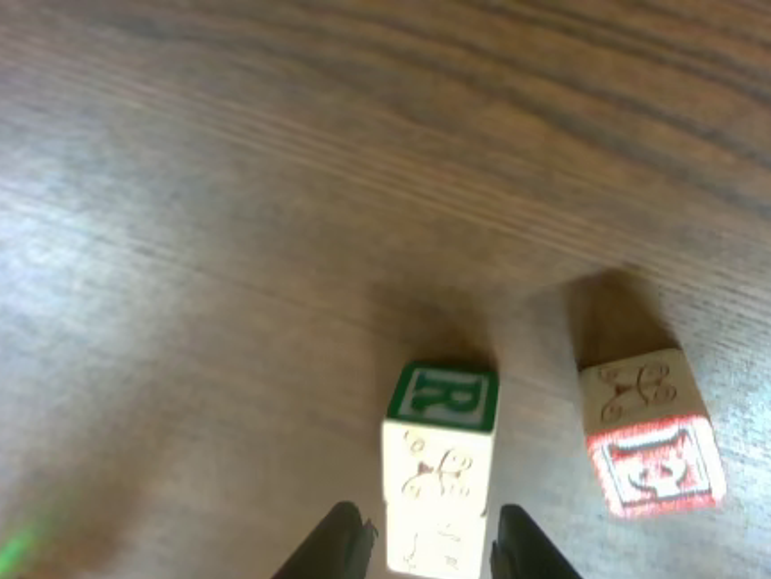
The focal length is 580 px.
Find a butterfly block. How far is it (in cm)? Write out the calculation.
Position in the image: (650, 440)
Endpoints: (630, 359), (668, 510)
Apparent size = sqrt((668 - 630)**2 + (510 - 359)**2) = 156 px
Actual size ~ 4.1 cm
Distance from the camera = focal length * actual size / apparent size = 580 * 4.1 / 156 = 15.2 cm
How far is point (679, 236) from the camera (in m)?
0.147
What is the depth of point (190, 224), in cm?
17.0
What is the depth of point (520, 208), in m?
0.151
